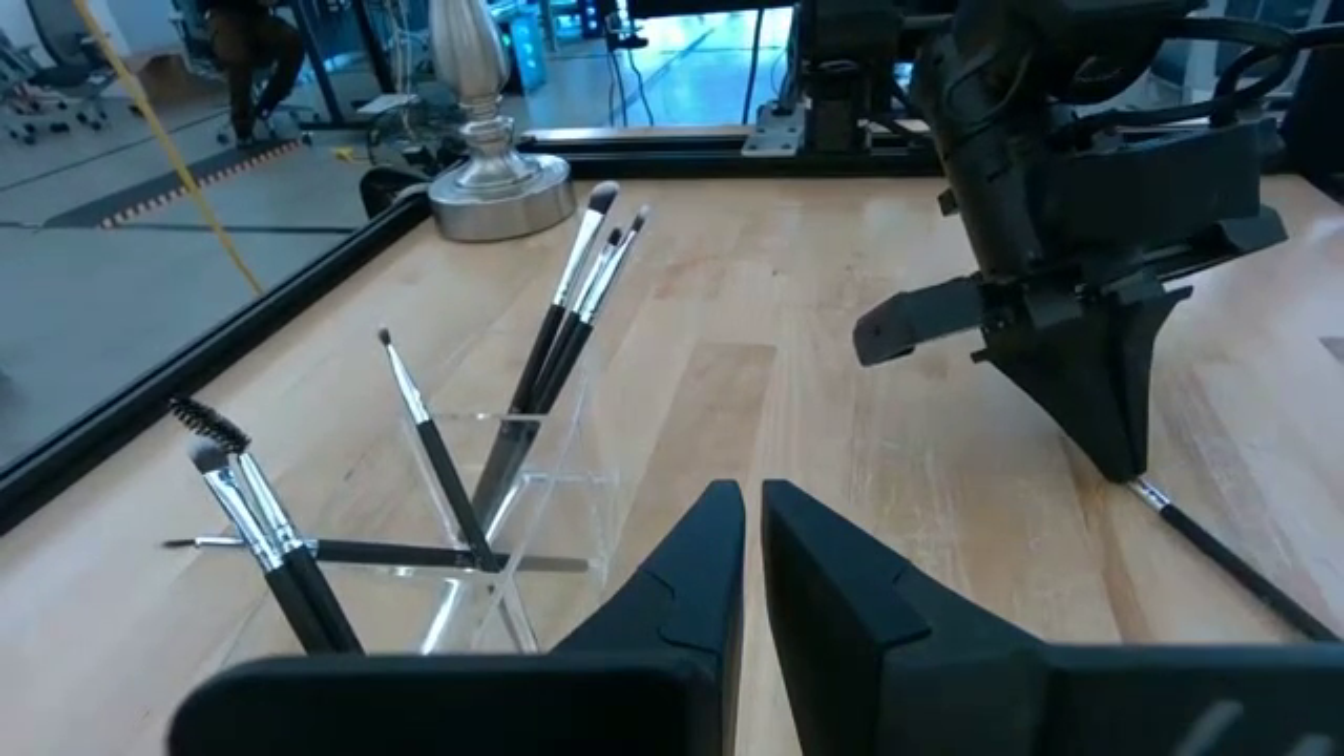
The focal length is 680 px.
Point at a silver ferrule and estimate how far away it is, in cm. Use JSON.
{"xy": [221, 481], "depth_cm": 17.9}
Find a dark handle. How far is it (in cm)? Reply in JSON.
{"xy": [1275, 599], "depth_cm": 24.6}
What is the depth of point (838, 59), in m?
0.58
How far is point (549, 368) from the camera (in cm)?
26.9
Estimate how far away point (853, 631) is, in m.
0.07
